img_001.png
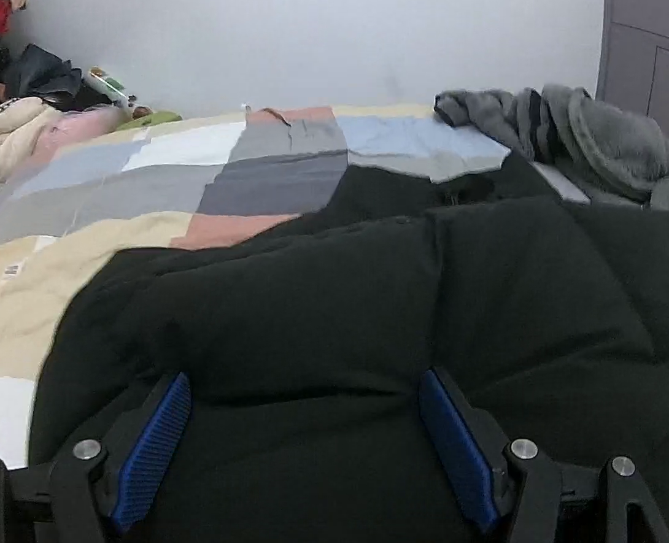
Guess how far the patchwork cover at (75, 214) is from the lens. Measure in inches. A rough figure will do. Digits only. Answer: 16
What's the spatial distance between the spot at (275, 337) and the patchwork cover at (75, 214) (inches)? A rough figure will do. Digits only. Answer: 17
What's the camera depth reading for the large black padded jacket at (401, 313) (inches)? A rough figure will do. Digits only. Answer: 5
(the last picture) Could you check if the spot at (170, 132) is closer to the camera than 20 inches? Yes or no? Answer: No
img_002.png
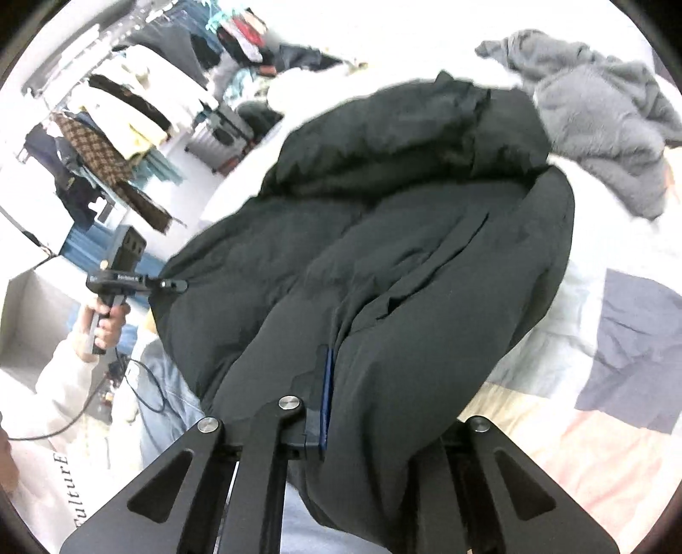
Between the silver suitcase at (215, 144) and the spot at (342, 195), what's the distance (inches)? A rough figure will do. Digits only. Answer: 75
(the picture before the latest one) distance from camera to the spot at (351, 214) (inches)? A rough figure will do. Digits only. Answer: 11
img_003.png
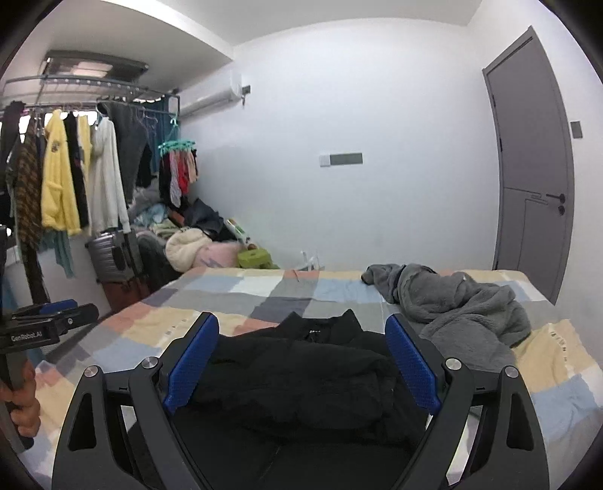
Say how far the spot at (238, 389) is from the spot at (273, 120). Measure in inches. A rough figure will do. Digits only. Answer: 75
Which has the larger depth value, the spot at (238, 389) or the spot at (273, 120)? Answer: spot at (273, 120)
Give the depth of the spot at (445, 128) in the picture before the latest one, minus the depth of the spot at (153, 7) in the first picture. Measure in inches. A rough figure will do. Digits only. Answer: -35
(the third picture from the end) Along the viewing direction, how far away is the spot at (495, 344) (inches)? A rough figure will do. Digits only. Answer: 5
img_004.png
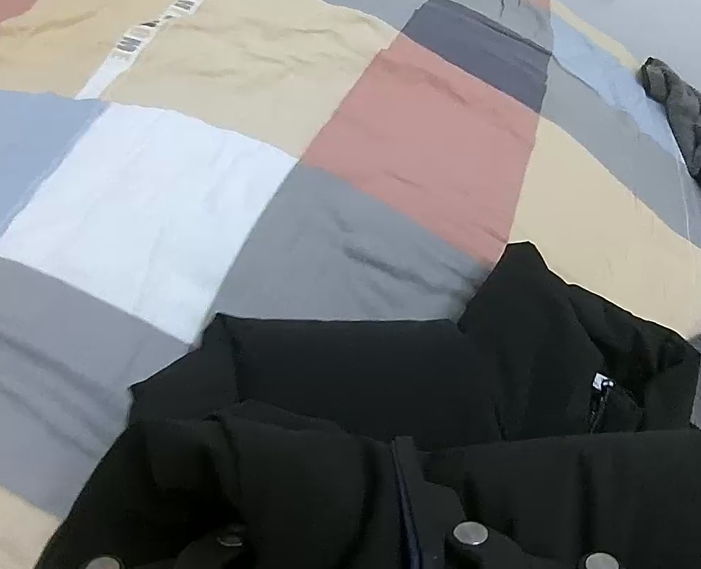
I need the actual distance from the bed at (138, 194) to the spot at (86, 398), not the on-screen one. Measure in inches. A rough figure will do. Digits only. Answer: 6
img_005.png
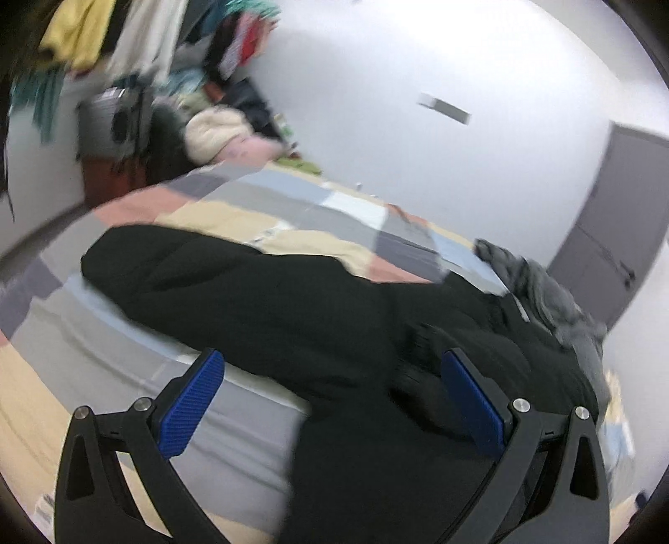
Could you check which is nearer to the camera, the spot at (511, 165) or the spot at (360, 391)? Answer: spot at (360, 391)
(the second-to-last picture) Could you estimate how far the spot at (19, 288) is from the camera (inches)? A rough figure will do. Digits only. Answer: 9
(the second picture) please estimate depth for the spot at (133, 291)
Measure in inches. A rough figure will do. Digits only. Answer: 13
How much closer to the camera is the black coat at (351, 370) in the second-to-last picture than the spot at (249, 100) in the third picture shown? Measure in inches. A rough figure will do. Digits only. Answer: 58
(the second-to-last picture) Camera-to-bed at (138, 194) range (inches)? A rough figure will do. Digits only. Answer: 11
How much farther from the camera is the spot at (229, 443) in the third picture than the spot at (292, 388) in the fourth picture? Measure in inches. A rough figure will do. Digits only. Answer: 2
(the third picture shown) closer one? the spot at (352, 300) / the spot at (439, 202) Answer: spot at (352, 300)
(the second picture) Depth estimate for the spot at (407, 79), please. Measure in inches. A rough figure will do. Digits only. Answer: 24
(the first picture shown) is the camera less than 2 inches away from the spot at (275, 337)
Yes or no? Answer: No
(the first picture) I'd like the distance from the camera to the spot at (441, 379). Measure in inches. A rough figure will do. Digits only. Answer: 4
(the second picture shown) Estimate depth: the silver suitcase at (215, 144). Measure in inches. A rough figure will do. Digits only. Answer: 67
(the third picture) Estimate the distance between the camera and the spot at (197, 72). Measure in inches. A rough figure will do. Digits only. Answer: 64
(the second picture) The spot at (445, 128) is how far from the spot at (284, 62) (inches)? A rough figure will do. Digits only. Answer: 77
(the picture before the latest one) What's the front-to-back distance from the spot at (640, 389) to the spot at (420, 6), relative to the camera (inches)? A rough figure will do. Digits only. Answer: 7
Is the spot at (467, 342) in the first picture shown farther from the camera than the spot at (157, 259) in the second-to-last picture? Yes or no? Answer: No
